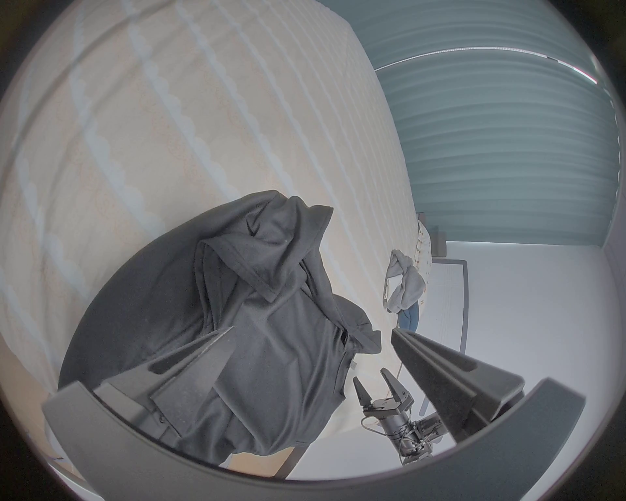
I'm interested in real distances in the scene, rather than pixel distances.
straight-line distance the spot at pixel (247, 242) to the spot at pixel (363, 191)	337 mm
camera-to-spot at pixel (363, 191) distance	393 mm
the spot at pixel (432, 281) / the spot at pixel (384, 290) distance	1125 mm
